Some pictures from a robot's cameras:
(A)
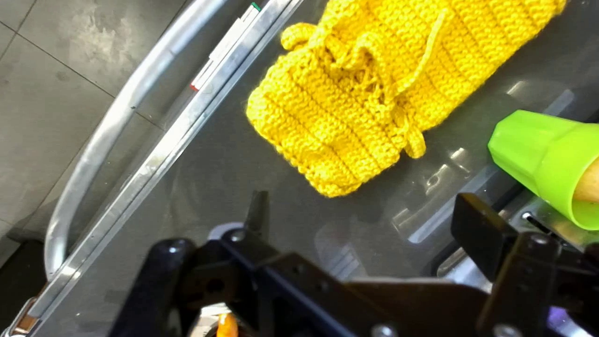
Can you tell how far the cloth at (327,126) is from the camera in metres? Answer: Approx. 0.306 metres
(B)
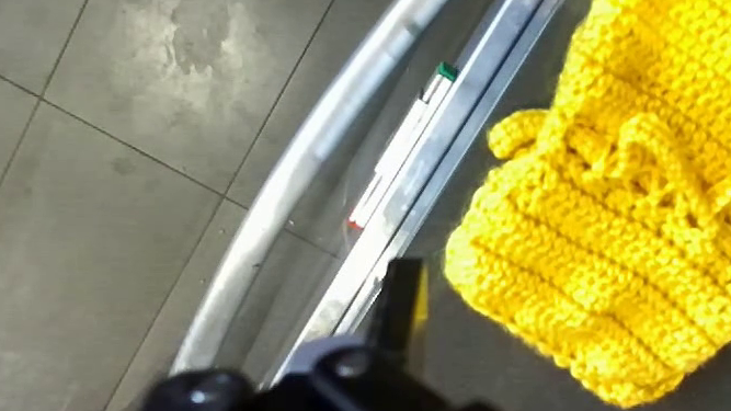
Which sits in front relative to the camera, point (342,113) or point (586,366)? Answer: Point (586,366)
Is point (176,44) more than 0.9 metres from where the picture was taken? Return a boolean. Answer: True
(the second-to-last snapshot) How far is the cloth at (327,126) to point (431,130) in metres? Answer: Approx. 0.123 metres
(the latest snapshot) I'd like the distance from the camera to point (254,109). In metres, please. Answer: Approx. 1.279 metres
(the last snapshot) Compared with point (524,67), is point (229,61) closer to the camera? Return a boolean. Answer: False
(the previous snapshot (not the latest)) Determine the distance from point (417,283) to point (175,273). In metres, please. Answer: Approx. 0.068 metres
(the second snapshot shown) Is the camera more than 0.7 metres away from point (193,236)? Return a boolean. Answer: True
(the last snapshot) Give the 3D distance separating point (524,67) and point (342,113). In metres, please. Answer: Approx. 0.126 metres
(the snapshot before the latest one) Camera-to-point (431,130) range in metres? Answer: Approx. 0.357 metres
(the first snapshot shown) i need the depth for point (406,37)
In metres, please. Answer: Approx. 0.285 metres
